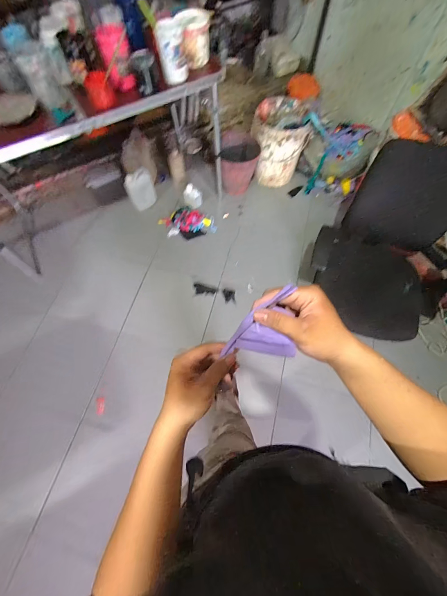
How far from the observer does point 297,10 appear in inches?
69.15

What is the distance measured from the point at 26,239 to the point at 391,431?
183.0 cm

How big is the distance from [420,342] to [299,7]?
2.185m

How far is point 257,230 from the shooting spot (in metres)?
1.565

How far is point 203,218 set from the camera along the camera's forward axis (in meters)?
1.554

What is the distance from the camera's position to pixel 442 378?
122.7 centimetres

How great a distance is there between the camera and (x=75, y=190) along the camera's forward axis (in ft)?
5.274

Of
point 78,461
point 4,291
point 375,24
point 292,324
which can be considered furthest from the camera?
point 375,24

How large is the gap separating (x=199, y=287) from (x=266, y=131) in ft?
2.926

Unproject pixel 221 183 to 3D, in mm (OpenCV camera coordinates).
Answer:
(-10, -647, 1528)

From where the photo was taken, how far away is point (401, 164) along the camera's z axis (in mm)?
1258

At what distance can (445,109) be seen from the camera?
3.585 ft

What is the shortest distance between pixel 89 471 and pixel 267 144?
1.729m

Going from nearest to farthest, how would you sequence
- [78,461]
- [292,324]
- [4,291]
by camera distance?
[292,324]
[78,461]
[4,291]

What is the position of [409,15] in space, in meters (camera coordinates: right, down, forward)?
(0.882, -1.339, 1.277)

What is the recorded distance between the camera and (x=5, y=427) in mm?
1105

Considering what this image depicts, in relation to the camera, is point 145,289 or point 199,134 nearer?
point 145,289

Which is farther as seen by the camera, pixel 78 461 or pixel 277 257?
pixel 277 257

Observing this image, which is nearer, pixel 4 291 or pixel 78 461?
pixel 78 461

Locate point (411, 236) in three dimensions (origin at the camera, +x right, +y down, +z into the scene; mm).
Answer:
(939, -307, 1344)

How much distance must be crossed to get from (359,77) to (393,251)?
41.49 inches

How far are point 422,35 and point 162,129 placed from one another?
1358 millimetres

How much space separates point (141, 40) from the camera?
1032mm
